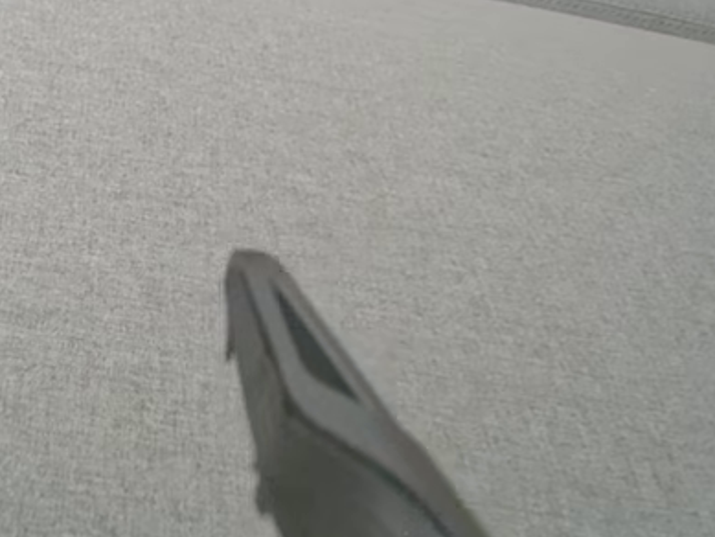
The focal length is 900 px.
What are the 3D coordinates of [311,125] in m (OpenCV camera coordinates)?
(-0.015, -0.048, 0.316)

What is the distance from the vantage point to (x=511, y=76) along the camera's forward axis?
40.1cm

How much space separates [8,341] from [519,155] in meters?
0.20

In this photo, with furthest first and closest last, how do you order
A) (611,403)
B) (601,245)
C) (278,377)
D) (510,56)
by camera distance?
(510,56) > (601,245) > (611,403) > (278,377)

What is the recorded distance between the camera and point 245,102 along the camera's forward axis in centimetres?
31.4

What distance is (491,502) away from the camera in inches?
8.98

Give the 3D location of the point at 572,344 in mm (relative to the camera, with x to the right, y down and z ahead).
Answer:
(55, 20, 278)

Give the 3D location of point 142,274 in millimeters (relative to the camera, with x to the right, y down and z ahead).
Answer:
(-54, 2, 234)

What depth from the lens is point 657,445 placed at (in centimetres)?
26.2

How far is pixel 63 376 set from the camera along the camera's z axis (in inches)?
7.97

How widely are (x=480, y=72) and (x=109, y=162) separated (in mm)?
184

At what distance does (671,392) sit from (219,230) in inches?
4.95

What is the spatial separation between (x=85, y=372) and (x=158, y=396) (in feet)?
0.06

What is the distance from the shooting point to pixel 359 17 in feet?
1.36

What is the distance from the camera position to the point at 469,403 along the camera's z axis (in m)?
0.25

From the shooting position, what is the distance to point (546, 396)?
259 millimetres

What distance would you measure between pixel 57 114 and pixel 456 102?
158 mm

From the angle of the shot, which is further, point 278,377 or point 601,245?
point 601,245

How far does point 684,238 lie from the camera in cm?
34.0

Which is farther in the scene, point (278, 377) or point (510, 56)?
point (510, 56)

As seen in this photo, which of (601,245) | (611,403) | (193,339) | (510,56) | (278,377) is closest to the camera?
(278,377)
